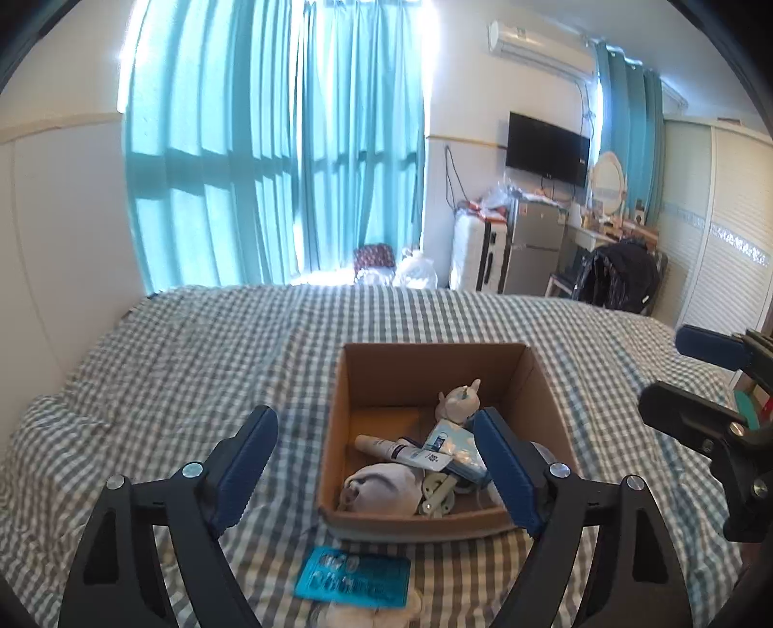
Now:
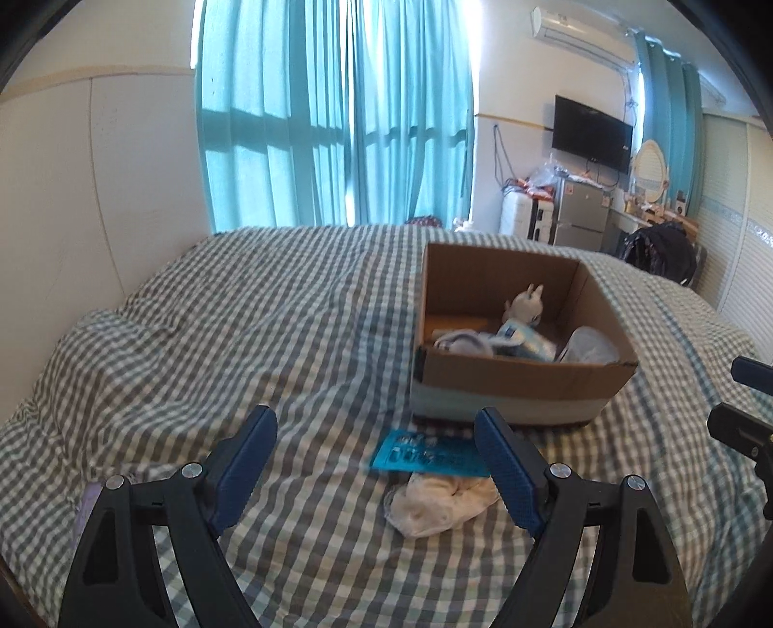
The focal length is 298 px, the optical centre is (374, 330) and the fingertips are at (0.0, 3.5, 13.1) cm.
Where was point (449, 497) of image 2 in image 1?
[368, 619]
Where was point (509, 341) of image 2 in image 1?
[435, 461]
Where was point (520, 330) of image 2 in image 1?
[450, 439]
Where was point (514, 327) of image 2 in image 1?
[444, 435]
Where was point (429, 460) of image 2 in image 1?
[348, 587]
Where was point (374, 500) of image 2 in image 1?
[302, 616]
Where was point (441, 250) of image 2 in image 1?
[360, 353]
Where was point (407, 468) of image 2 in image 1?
[326, 597]
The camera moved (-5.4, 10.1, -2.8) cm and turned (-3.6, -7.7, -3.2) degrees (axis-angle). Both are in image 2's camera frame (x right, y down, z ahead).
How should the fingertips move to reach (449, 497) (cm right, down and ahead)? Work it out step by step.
Match in image 1: (368, 619)
Lens distortion: too large to triangulate
Depth by eye ≈ 19.6 cm
Right of the camera ≈ 5.7 cm
Down from the camera ≈ 12.6 cm
From the fingertips = (right, down, depth) − fingertips = (5.7, 12.6, 19.6) − (0.0, 3.5, 13.1) = (5.7, 9.1, 6.5) cm
Between the fingers? no
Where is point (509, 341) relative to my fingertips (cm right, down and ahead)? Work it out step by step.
Match in image 1: (435, 461)
Lens distortion: too large to triangulate
Depth by eye ≈ 29.1 cm
Right of the camera ≈ 14.2 cm
Down from the camera ≈ 1.1 cm
From the fingertips = (right, down, depth) − fingertips = (14.2, 1.1, 29.1) − (0.0, 3.5, 13.1) = (14.2, -2.4, 16.0) cm
Between the fingers? no
